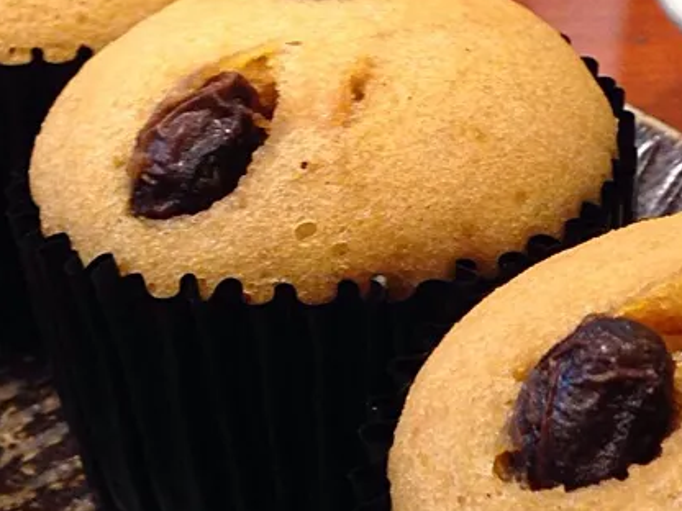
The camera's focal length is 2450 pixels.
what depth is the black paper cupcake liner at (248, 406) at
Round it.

25 cm

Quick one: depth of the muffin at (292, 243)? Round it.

24 cm

